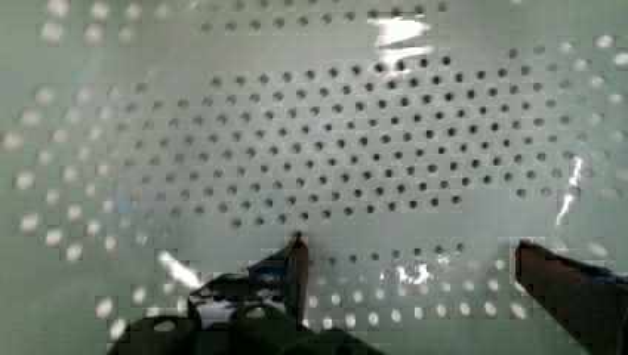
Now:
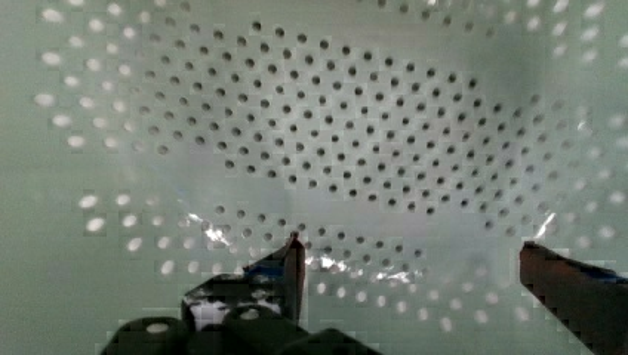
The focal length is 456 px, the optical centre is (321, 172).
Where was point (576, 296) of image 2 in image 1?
on the gripper
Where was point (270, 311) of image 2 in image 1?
on the gripper
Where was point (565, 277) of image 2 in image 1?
on the gripper
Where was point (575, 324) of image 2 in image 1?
on the gripper
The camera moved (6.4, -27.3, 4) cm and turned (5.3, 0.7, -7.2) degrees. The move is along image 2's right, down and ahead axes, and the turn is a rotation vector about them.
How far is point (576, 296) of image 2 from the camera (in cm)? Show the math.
Same point in image 1: it moves with the camera, so can't triangulate
Estimated depth ≈ 13.6 cm
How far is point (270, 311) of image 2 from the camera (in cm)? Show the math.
Same point in image 1: it moves with the camera, so can't triangulate
Estimated depth ≈ 10.5 cm
